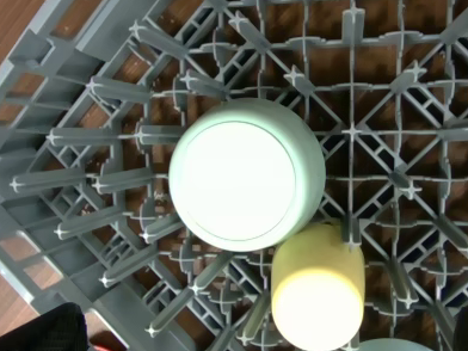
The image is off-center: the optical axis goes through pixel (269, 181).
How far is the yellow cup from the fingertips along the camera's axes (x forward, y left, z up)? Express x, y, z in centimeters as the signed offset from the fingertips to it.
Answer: (14.7, -3.0, -1.9)
